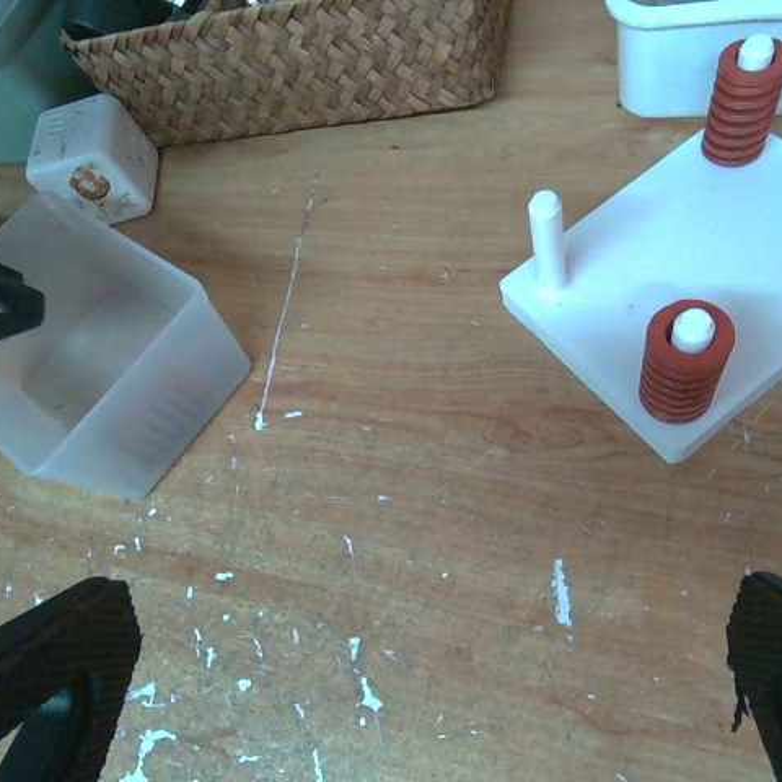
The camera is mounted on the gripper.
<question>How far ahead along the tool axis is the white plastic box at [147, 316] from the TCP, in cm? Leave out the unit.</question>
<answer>28.6</answer>
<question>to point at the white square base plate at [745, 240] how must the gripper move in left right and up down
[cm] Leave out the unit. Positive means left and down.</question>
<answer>[-14.5, -0.1]</answer>
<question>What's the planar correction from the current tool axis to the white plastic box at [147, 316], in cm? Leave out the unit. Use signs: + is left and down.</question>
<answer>[17.5, 6.1]</answer>
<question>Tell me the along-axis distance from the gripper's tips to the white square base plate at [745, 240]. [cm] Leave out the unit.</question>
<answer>22.8</answer>
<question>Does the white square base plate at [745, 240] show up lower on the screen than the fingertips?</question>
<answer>no</answer>
